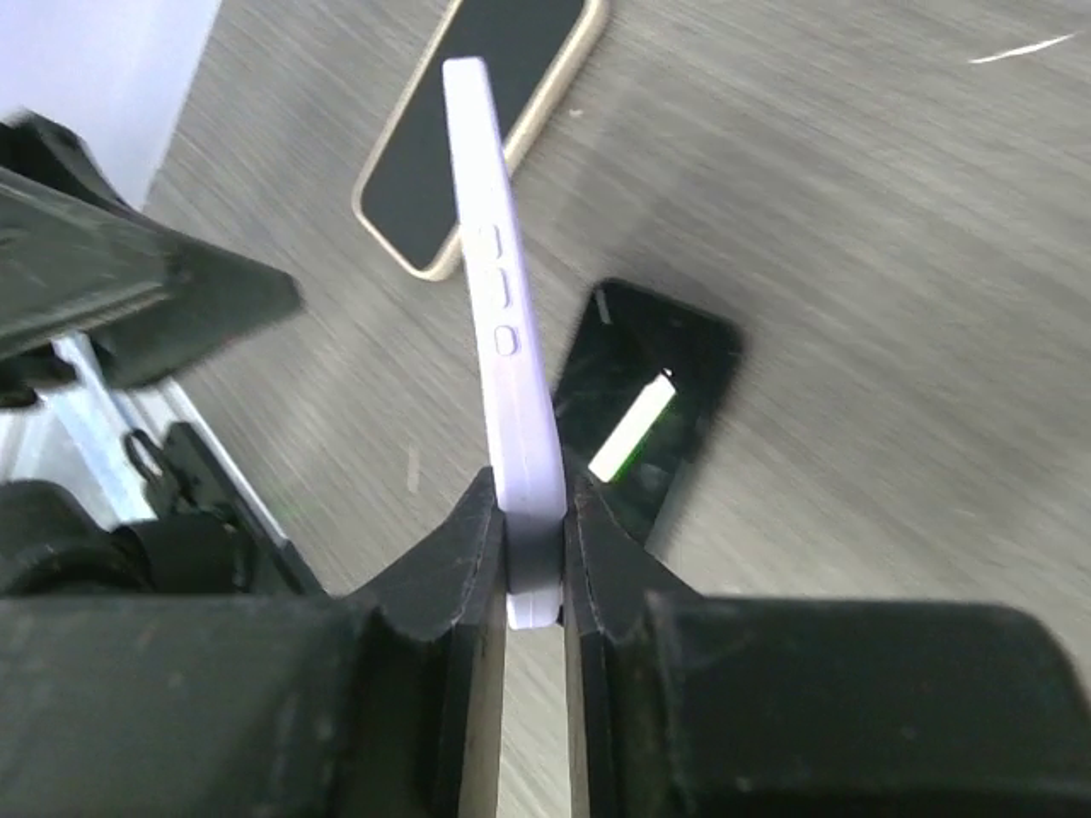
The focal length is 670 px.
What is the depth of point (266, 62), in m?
0.401
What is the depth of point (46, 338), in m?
0.158
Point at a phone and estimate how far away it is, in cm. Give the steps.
Pixel: (653, 362)
Edges: (559, 381), (703, 441)
Span in the image = sqrt((703 - 559)^2 + (441 - 381)^2) = 156 px
True span ≈ 6.6 cm
Distance = focal length * true span / span in the image = 670 * 6.6 / 156 = 28.3 cm
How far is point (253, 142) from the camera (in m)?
0.410
